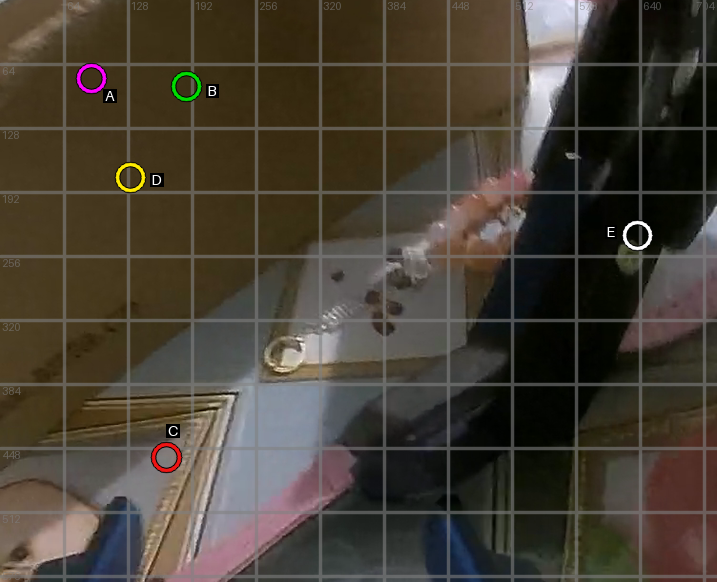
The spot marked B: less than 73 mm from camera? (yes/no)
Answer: No
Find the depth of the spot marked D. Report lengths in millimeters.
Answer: 156
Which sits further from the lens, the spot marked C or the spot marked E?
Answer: spot marked C
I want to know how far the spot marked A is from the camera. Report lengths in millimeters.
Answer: 134
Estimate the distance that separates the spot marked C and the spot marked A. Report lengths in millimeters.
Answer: 109
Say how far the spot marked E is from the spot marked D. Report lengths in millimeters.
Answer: 131
